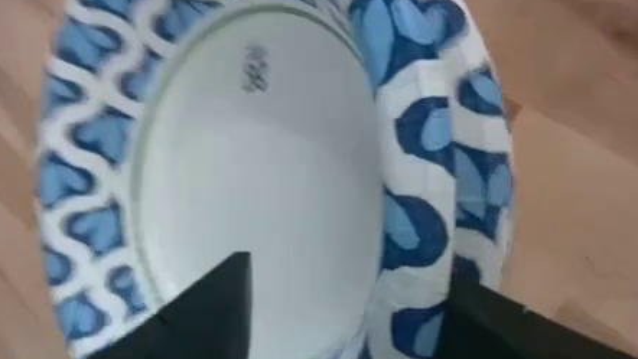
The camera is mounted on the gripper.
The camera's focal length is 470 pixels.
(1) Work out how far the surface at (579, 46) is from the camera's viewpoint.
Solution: 14.4 cm.
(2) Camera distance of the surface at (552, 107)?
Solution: 14.9 cm.
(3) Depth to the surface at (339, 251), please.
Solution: 15.9 cm.
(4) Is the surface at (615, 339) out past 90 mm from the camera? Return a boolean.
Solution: True
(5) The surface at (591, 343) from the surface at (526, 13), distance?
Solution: 11.5 cm.
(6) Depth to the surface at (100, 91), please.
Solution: 18.9 cm.
